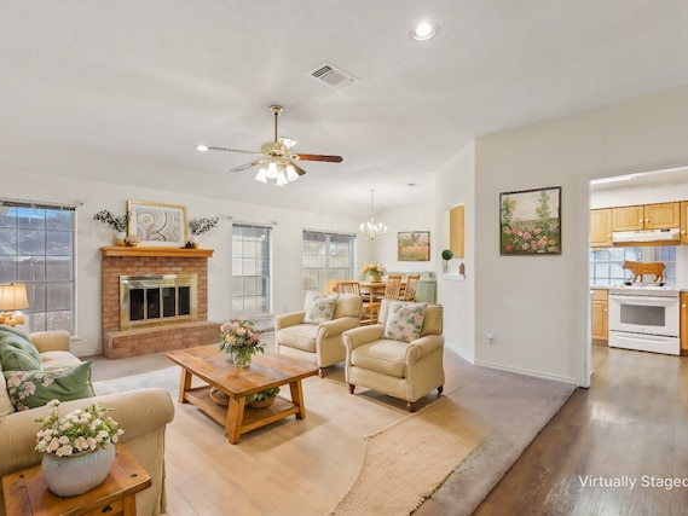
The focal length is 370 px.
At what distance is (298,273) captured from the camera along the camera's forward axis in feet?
25.0

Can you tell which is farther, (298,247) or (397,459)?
(298,247)

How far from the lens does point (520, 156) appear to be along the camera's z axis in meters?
4.25

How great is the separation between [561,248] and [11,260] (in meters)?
6.49

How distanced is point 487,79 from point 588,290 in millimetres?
2348

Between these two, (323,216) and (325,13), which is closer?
(325,13)

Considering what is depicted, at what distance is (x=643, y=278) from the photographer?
5.86 m

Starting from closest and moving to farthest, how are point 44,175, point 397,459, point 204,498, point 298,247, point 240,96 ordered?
point 204,498
point 397,459
point 240,96
point 44,175
point 298,247

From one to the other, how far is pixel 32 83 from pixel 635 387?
6181 millimetres

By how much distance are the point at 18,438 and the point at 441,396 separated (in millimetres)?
3124

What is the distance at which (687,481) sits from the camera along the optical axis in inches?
89.5

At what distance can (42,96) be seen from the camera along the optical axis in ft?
9.97

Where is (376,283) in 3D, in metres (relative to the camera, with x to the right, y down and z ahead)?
(0.64, 0.51, 7.38)

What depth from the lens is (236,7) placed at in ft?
6.90

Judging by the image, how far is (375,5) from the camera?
6.97 feet

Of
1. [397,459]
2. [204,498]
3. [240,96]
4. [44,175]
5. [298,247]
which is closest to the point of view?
[204,498]

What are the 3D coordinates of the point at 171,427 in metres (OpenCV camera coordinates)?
(-1.37, 1.34, 2.86)

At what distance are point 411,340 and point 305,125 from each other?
8.08ft

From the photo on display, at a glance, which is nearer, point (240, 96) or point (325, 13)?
point (325, 13)

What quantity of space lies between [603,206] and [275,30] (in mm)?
5996

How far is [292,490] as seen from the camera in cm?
212

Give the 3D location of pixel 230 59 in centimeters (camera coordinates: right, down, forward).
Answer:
(-82, -143, 263)

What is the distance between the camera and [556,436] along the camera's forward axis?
2805mm
